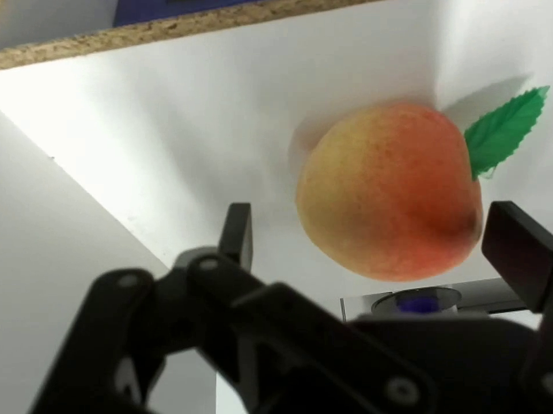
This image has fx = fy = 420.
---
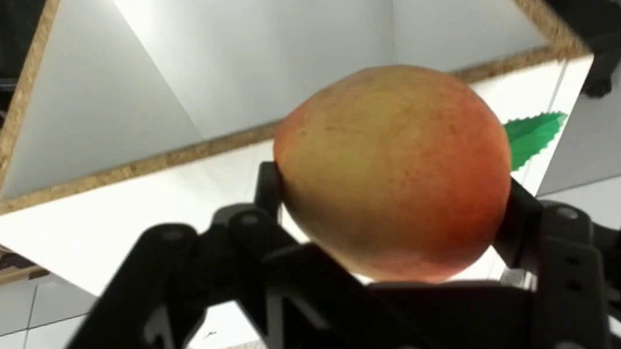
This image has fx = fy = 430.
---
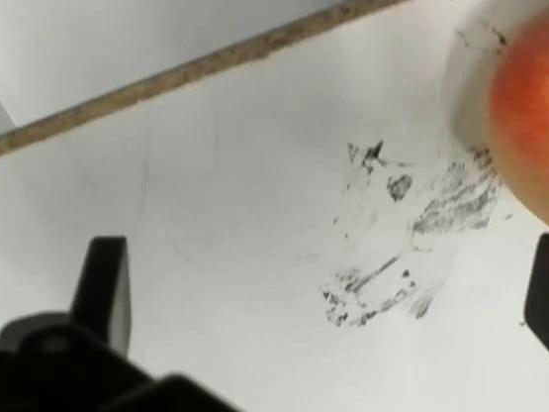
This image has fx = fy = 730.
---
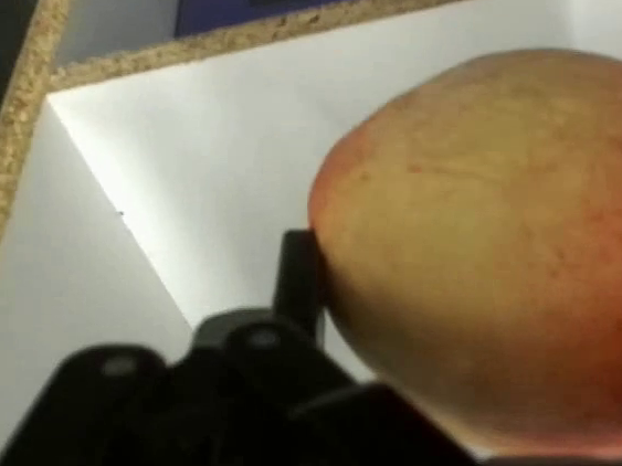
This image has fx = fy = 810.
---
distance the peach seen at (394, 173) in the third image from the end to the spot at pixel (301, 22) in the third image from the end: 387 mm
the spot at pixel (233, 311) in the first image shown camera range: 92 mm
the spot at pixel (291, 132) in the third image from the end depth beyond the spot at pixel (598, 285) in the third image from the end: 63 mm
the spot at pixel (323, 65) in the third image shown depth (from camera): 222 mm
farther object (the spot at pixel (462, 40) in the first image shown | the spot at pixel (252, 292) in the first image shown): the spot at pixel (462, 40) in the first image shown
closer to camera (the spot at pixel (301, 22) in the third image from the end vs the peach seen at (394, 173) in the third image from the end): the peach seen at (394, 173) in the third image from the end
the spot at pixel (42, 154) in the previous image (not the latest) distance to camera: 217 mm
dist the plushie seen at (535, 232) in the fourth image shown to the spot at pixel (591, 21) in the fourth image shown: 91 mm
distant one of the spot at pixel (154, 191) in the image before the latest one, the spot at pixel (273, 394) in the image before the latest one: the spot at pixel (273, 394) in the image before the latest one
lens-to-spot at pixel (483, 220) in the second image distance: 129 mm
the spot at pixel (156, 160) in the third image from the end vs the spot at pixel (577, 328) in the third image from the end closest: the spot at pixel (577, 328) in the third image from the end
